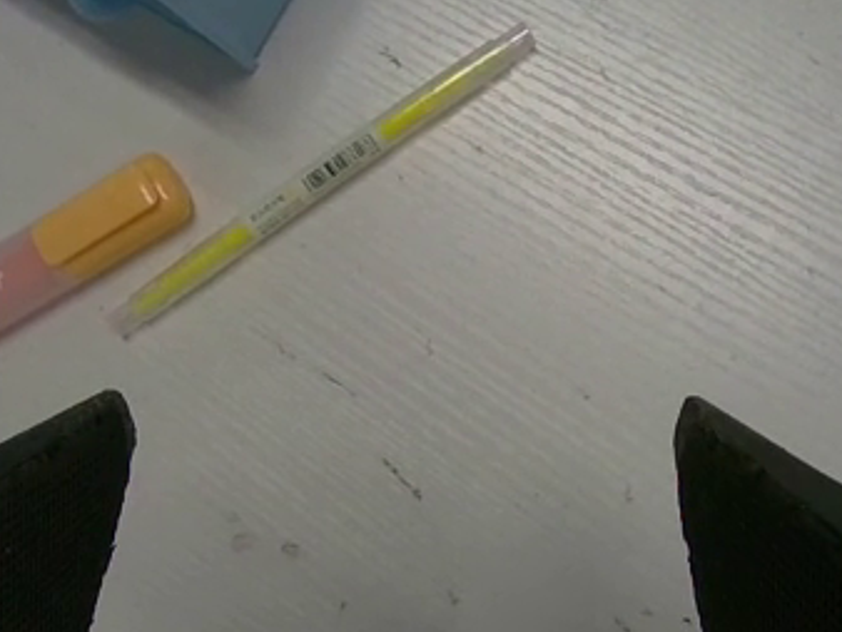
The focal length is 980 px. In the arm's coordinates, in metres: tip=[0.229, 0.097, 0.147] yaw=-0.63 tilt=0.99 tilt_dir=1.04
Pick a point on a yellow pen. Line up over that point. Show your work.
Yellow pen: at (494, 58)
Spot straight below the gripper: (491, 407)
Error right in the image ≈ 0.001 m
Error up in the image ≈ 0.102 m
Image right, in the arm's axes = (cos(yaw), sin(yaw)) = (cos(-0.63), sin(-0.63)) = (0.808, -0.589)
Image up, in the arm's axes = (-sin(yaw), cos(yaw)) = (0.589, 0.808)
Move = error right * image right + error up * image up = 0.001 * (0.808, -0.589) + 0.102 * (0.589, 0.808) = (0.061, 0.082) m
Target = tip + move = (0.229, 0.097) + (0.061, 0.082) = (0.290, 0.179) m
Distance to move = sqrt(0.061^2 + 0.082^2) = 0.102 m
Lined up before the move (within 0.02 m)? 0.102 >= 0.02, so no
